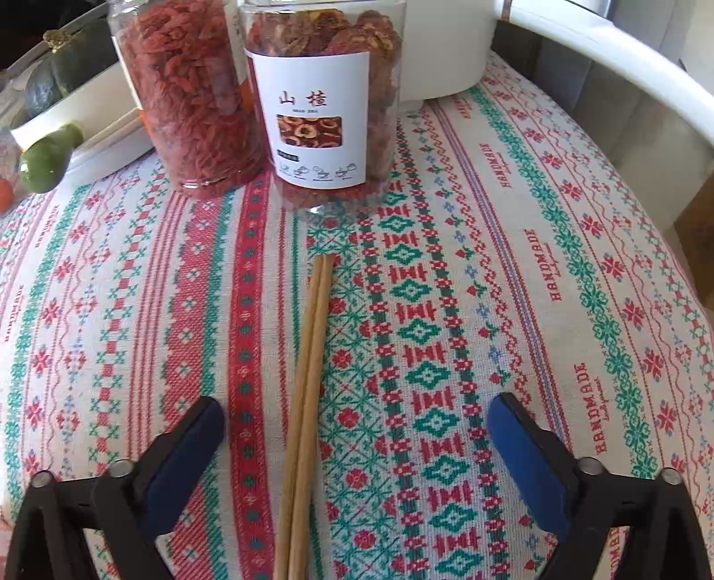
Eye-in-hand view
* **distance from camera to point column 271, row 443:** 10.2 centimeters
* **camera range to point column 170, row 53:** 8.5 centimeters
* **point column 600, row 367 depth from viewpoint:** 11.4 centimeters
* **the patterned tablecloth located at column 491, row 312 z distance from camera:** 12.8 centimeters
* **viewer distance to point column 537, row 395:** 11.1 centimeters
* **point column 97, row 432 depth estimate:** 9.7 centimeters
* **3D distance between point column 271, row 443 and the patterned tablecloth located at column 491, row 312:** 9.9 centimeters
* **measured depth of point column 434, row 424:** 10.7 centimeters
